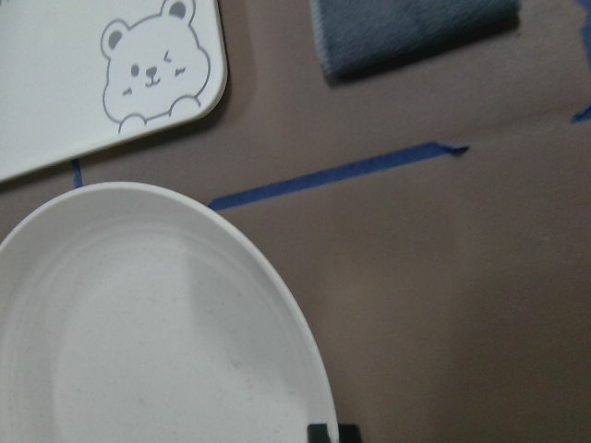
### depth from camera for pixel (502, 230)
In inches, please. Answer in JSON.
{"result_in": 9.7}

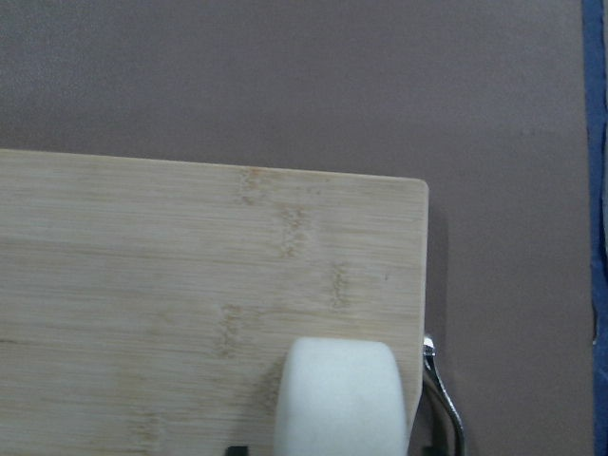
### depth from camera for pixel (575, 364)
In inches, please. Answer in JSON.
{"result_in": 6.9}

